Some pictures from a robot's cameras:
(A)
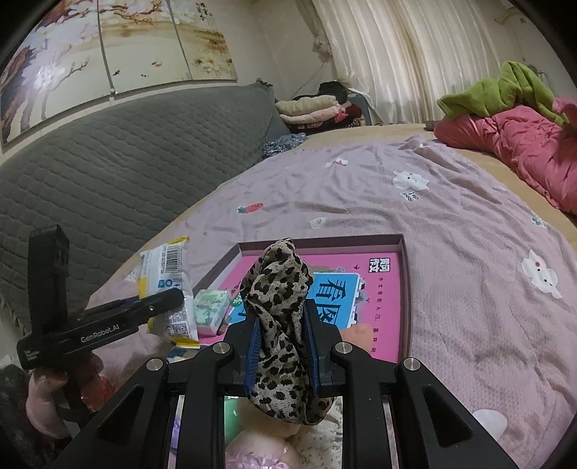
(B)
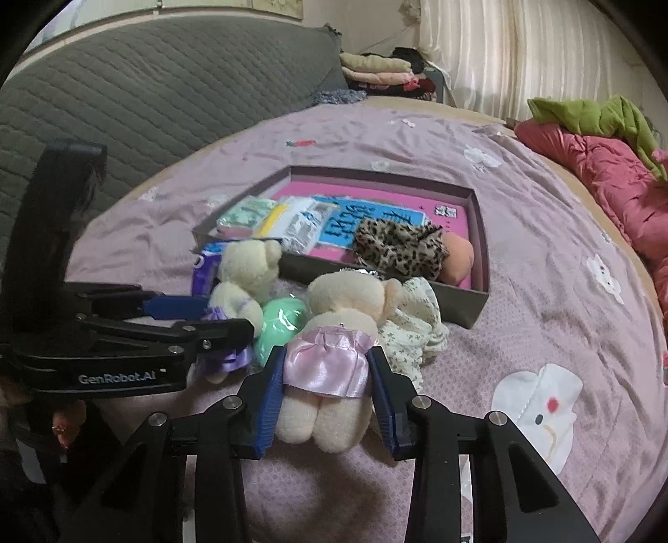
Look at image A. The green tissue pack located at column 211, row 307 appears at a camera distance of 288 millimetres.
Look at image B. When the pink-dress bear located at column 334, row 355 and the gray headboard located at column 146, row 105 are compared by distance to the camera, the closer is the pink-dress bear.
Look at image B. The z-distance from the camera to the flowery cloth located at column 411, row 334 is 144 millimetres.
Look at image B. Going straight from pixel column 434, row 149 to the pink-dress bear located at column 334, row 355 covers 567 millimetres.
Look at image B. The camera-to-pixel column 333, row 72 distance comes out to 1246 millimetres.
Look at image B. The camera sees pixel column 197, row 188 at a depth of 405 millimetres.
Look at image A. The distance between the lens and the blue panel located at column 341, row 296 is 274 millimetres.
